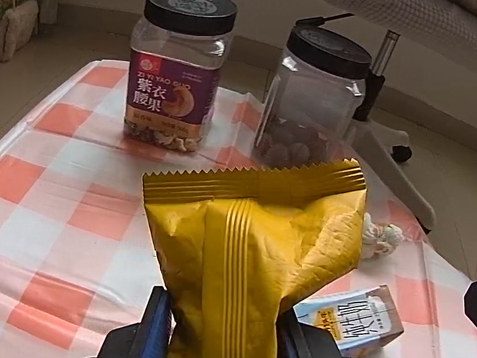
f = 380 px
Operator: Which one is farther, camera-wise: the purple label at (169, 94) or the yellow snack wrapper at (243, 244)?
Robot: For the purple label at (169, 94) versus the yellow snack wrapper at (243, 244), the deeper object is the purple label.
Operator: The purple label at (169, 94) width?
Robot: The physical width of the purple label at (169, 94) comes out to 3.6in.
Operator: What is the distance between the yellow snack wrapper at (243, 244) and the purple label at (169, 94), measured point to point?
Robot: The vector from the yellow snack wrapper at (243, 244) to the purple label at (169, 94) has a length of 12.0in.
